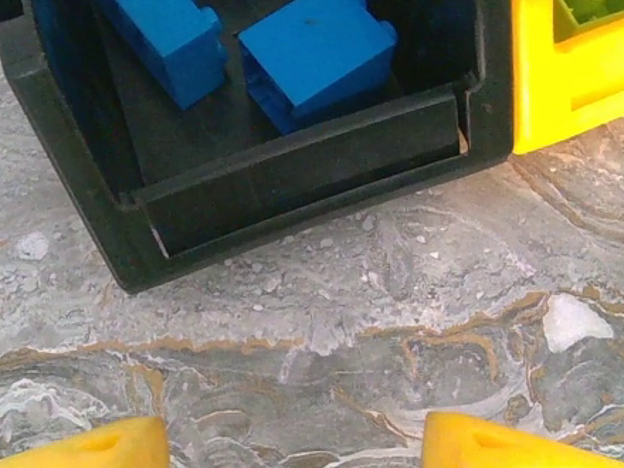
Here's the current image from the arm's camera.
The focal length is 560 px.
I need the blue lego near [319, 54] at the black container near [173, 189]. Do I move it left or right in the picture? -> left
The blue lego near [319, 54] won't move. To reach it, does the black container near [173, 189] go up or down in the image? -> up
